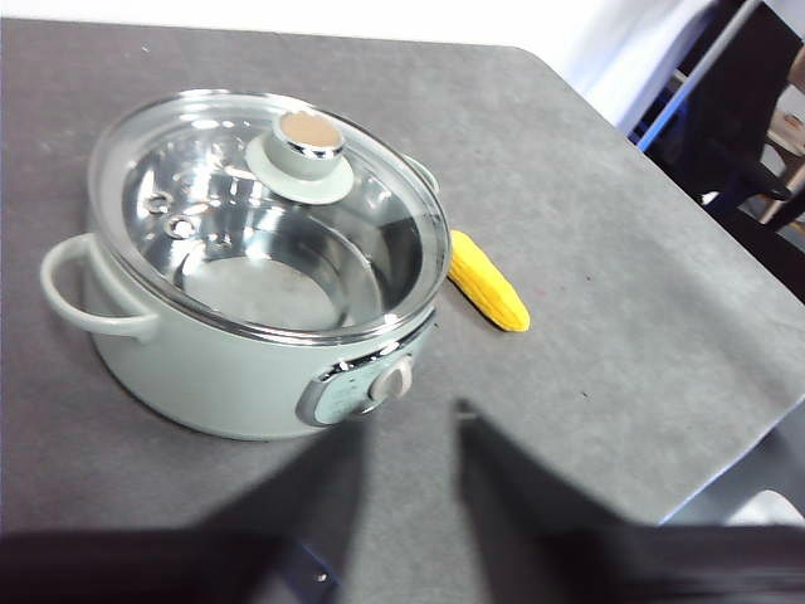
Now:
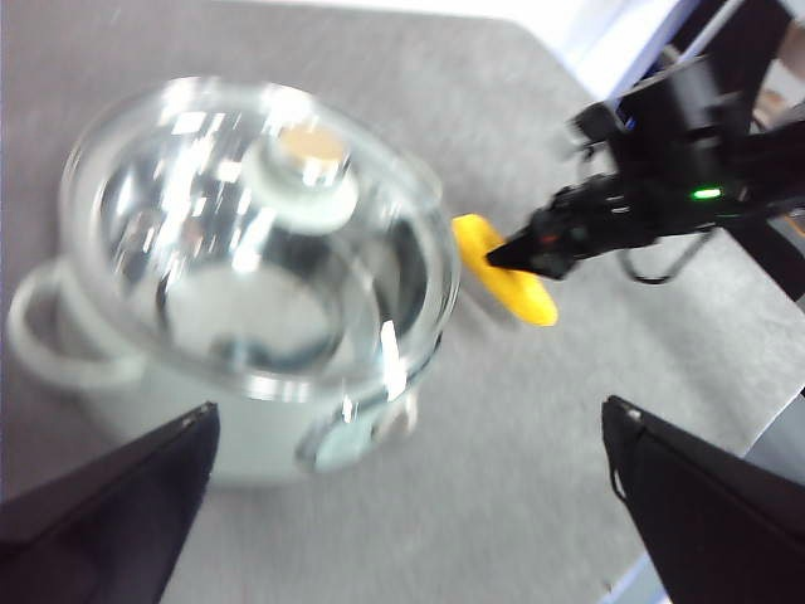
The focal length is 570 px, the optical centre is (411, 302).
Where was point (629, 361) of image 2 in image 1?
[633, 355]
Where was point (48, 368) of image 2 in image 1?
[74, 314]
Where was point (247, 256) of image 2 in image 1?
[259, 245]
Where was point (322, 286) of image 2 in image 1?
[326, 274]
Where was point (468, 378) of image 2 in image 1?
[470, 364]
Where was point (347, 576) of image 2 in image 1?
hidden
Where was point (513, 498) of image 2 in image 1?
hidden
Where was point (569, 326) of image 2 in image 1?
[571, 321]
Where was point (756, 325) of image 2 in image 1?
[767, 325]
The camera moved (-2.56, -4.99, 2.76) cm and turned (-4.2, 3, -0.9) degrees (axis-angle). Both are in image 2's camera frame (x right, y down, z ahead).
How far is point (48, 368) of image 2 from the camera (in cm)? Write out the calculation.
Same point in image 1: (74, 314)
Lens distortion: small
Corrected for the turn = (74, 314) rotated by (4.2, -3, 0.9) degrees = (32, 266)
Disparity in y = 266 - 368 = -102 px
Pixels from centre = 266 - 302 = -36 px
Depth = (focal length × move down - pixels from centre × move ahead) / disparity = (570 × (-4.99) - (-36) × 2.76) / (-102) = (-2844.3 - (-99.36)) / (-102) = -2744.94 / (-102) = 26.9 cm
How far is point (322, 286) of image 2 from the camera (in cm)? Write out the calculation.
Same point in image 1: (326, 274)
Lens distortion: small
Corrected for the turn = (326, 274) rotated by (4.2, -3, 0.9) degrees = (295, 230)
Disparity in y = 230 - 286 = -56 px
Pixels from centre = 230 - 302 = -72 px
Depth = (focal length × move down - pixels from centre × move ahead) / disparity = (570 × (-4.99) - (-72) × 2.76) / (-56) = (-2844.3 - (-198.72)) / (-56) = -2645.58 / (-56) = 47.2 cm
